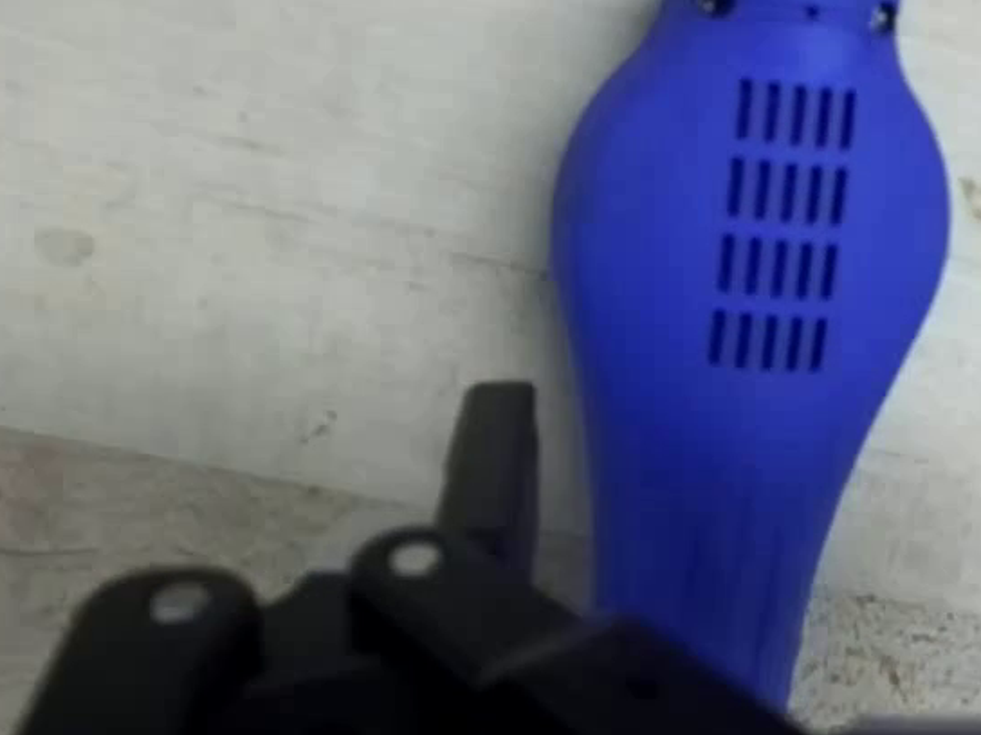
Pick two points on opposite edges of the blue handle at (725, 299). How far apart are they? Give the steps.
True size ~ 5.1 cm
Edge pixels: (552, 236), (899, 364)
Apparent size = sqrt((899 - 552)**2 + (364 - 236)**2) = 370 px
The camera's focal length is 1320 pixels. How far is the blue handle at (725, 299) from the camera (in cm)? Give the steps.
Depth = focal length * true size / apparent size = 1320 * 5.1 / 370 = 18.2 cm
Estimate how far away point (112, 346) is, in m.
0.207
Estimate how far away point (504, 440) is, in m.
0.138
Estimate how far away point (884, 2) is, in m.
0.173
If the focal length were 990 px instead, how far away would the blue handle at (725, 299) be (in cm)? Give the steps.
Depth = focal length * true size / apparent size = 990 * 5.1 / 370 = 13.6 cm
